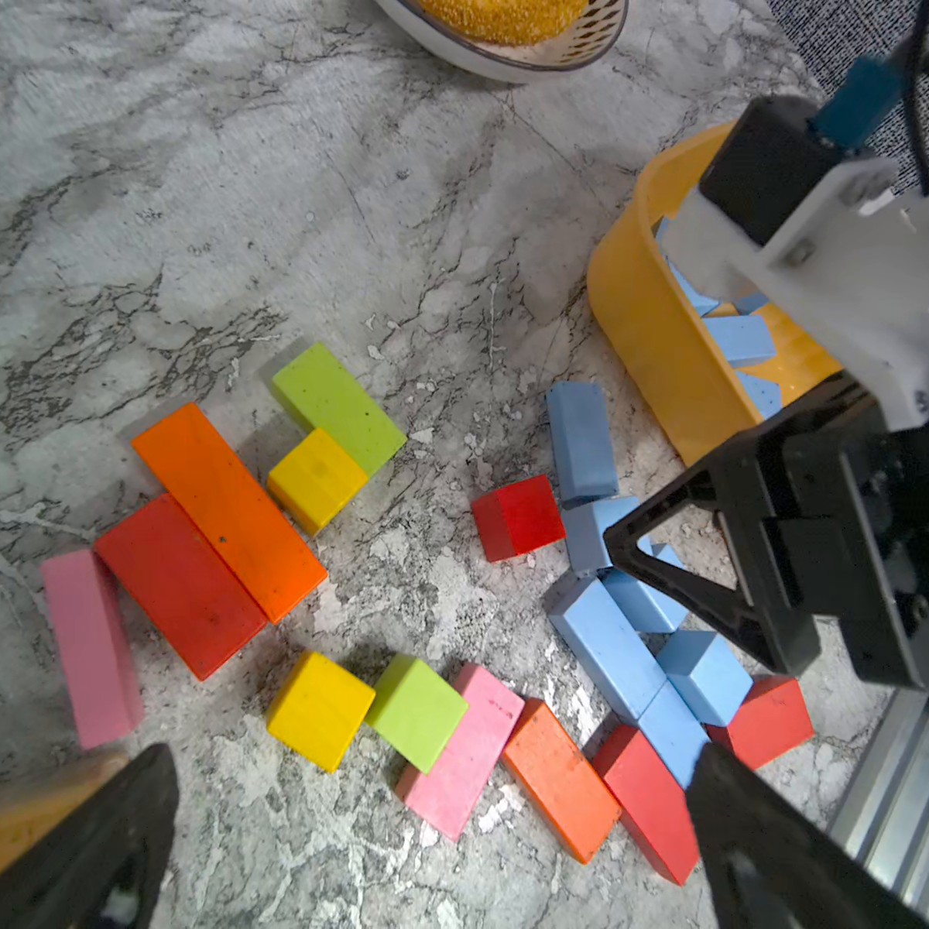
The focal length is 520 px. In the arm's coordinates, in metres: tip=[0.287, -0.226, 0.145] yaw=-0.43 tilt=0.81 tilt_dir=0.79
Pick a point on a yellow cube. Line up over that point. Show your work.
Yellow cube: pixel (323, 701)
Going straight down, the gripper lands at: (325, 701)
Offset right in the image ≈ -0.001 m
Offset up in the image ≈ 0.000 m
Image right, in the arm's axes = (cos(yaw), sin(yaw)) = (cos(-0.43), sin(-0.43)) = (0.909, -0.417)
Image up, in the arm's axes = (-sin(yaw), cos(yaw)) = (0.417, 0.909)
Move = offset right · image right + offset up · image up = -0.001 · (0.909, -0.417) + 0.000 · (0.417, 0.909) = (-0.001, 0.000) m
New position = tip + move = (0.287, -0.226) + (-0.001, 0.000) = (0.286, -0.226) m
Length of the move = √((-0.001)² + 0.000²) = 0.001 m
Lined up before the move (within 0.02 m)? 0.001 < 0.02, so yes
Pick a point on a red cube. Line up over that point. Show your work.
Red cube: pixel (519, 517)
Going straight down, the gripper lands at: (325, 701)
Offset right in the image ≈ 0.081 m
Offset up in the image ≈ 0.068 m
Image right, in the arm's axes = (cos(yaw), sin(yaw)) = (cos(-0.43), sin(-0.43)) = (0.909, -0.417)
Image up, in the arm's axes = (-sin(yaw), cos(yaw)) = (0.417, 0.909)
Move = offset right · image right + offset up · image up = 0.081 · (0.909, -0.417) + 0.068 · (0.417, 0.909) = (0.102, 0.028) m
New position = tip + move = (0.287, -0.226) + (0.102, 0.028) = (0.389, -0.198) m
Length of the move = √(0.102² + 0.028²) = 0.106 m
Lined up before the move (within 0.02 m)? 0.106 ≥ 0.02, so no
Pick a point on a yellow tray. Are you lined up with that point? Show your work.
Yellow tray: pixel (694, 395)
Going straight down, the gripper lands at: (325, 701)
Offset right in the image ≈ 0.184 m
Offset up in the image ≈ 0.135 m
Image right, in the arm's axes = (cos(yaw), sin(yaw)) = (cos(-0.43), sin(-0.43)) = (0.909, -0.417)
Image up, in the arm's axes = (-sin(yaw), cos(yaw)) = (0.417, 0.909)
Move = offset right · image right + offset up · image up = 0.184 · (0.909, -0.417) + 0.135 · (0.417, 0.909) = (0.224, 0.046) m
New position = tip + move = (0.287, -0.226) + (0.224, 0.046) = (0.511, -0.180) m
Length of the move = √(0.224² + 0.046²) = 0.229 m
Lined up (within 0.02 m)? 0.229 ≥ 0.02, so no
